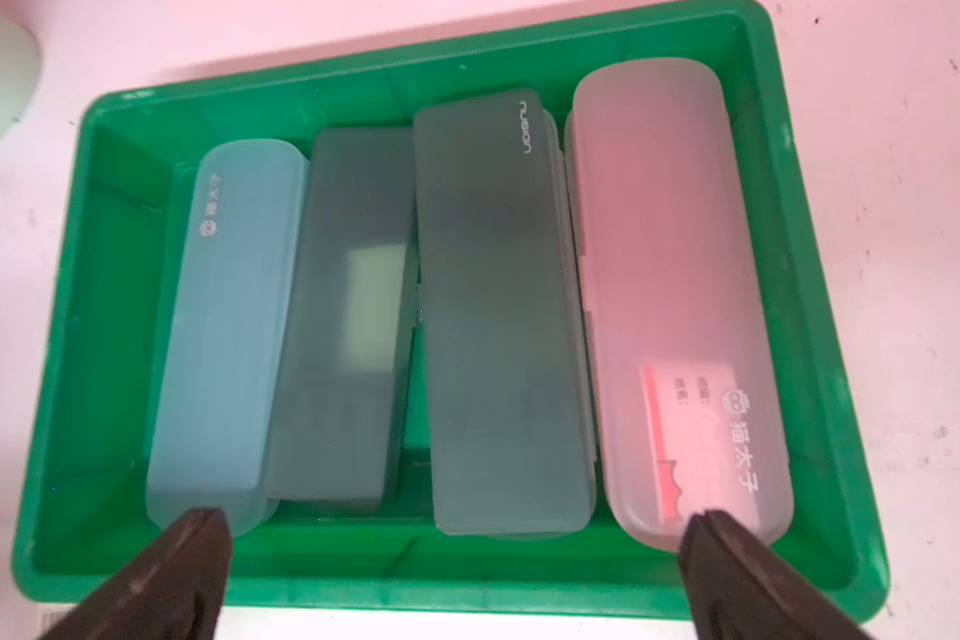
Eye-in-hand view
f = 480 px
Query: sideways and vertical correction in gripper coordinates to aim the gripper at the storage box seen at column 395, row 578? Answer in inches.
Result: Left by 1.3 inches / down by 4.3 inches
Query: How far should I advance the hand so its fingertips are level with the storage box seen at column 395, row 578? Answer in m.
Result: 0.061 meters
